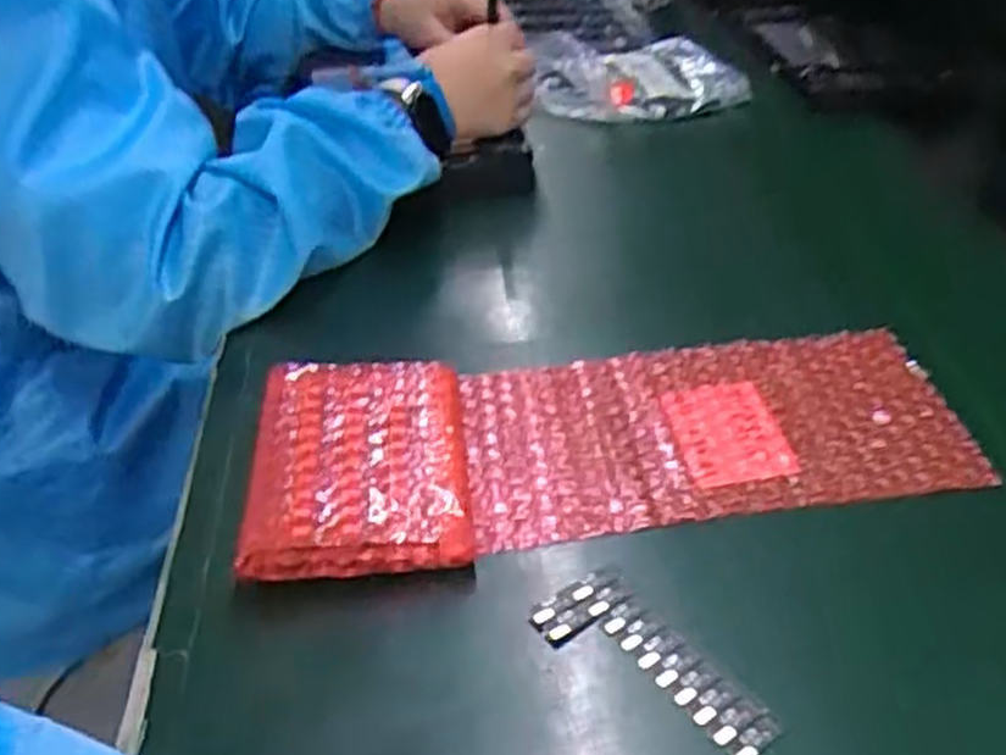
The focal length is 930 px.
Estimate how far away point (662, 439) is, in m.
0.442
